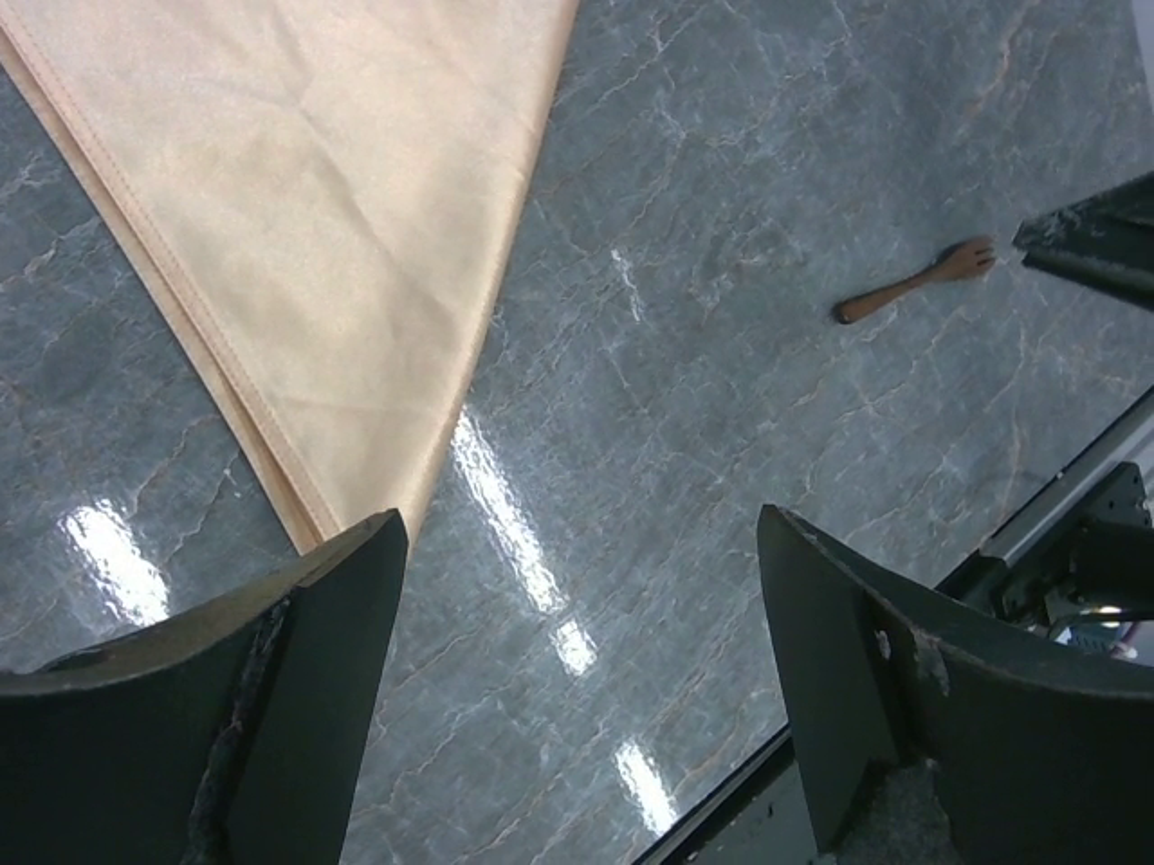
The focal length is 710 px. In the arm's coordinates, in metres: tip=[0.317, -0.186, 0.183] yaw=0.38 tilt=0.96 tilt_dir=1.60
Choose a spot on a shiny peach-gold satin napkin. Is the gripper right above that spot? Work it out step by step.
Shiny peach-gold satin napkin: pixel (307, 170)
Spot straight below the gripper: (408, 481)
Offset right in the image ~ -0.040 m
Offset up in the image ~ 0.126 m
Image right, in the arm's axes = (cos(yaw), sin(yaw)) = (cos(0.38), sin(0.38)) = (0.929, 0.371)
Image up, in the arm's axes = (-sin(yaw), cos(yaw)) = (-0.371, 0.929)
Move = offset right * image right + offset up * image up = -0.040 * (0.929, 0.371) + 0.126 * (-0.371, 0.929) = (-0.084, 0.102) m
Goal = tip + move = (0.317, -0.186) + (-0.084, 0.102) = (0.233, -0.084) m
Distance to move = sqrt((-0.084)**2 + 0.102**2) = 0.132 m
Lined up (within 0.02 m)? 0.132 >= 0.02, so no
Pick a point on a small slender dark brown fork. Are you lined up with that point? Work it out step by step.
Small slender dark brown fork: pixel (967, 260)
Spot straight below the gripper: (408, 481)
Offset right in the image ~ 0.372 m
Offset up in the image ~ 0.136 m
Image right, in the arm's axes = (cos(yaw), sin(yaw)) = (cos(0.38), sin(0.38)) = (0.929, 0.371)
Image up, in the arm's axes = (-sin(yaw), cos(yaw)) = (-0.371, 0.929)
Move = offset right * image right + offset up * image up = 0.372 * (0.929, 0.371) + 0.136 * (-0.371, 0.929) = (0.295, 0.264) m
Goal = tip + move = (0.317, -0.186) + (0.295, 0.264) = (0.612, 0.078) m
Distance to move = sqrt(0.295**2 + 0.264**2) = 0.396 m
Lined up (within 0.02 m)? 0.396 >= 0.02, so no
